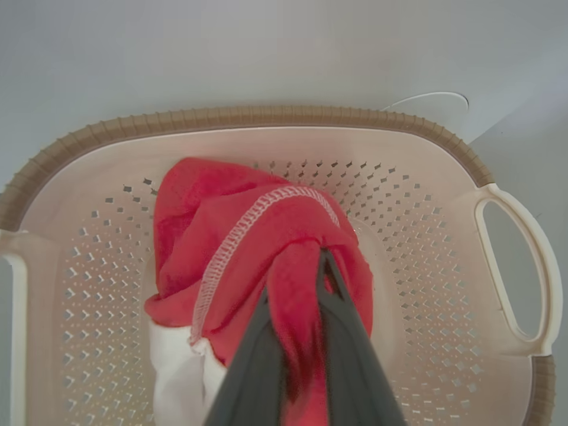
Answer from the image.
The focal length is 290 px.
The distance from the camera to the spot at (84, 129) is 7 in.
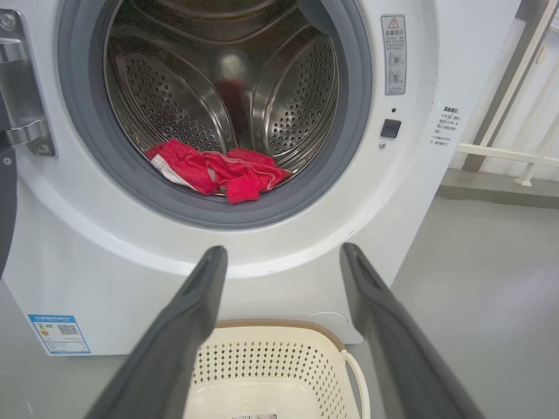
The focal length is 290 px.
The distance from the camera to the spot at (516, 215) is 55 in.
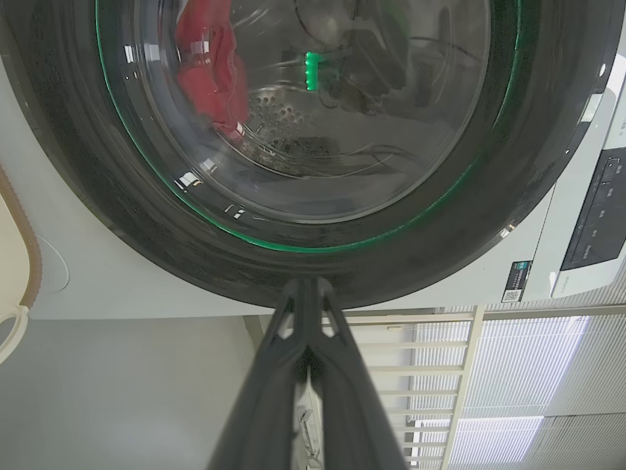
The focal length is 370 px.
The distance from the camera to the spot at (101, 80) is 13 in.
